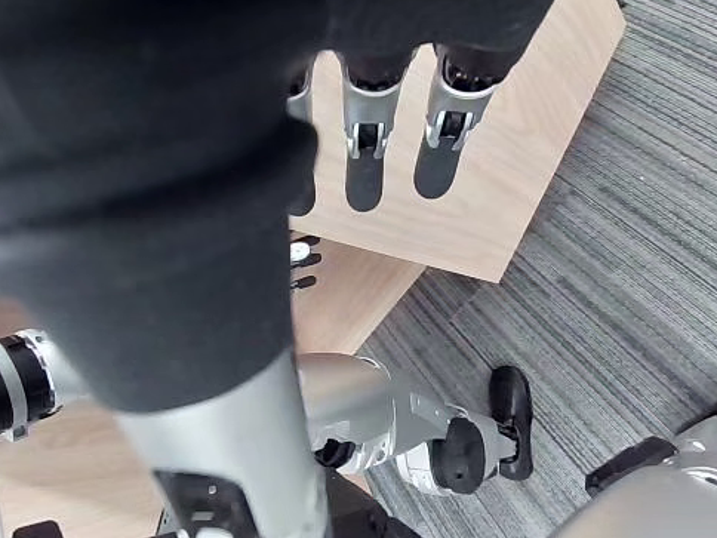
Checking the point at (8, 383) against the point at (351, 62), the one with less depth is the point at (351, 62).
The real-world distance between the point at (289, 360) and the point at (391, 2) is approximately 0.06 m.
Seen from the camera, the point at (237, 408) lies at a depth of 0.07 m.
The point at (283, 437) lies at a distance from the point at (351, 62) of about 0.09 m.
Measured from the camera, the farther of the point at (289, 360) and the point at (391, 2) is the point at (289, 360).
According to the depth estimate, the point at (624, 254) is 0.74 m from the camera.
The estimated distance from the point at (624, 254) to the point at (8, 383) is 0.79 m.
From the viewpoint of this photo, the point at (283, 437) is 0.08 m away.
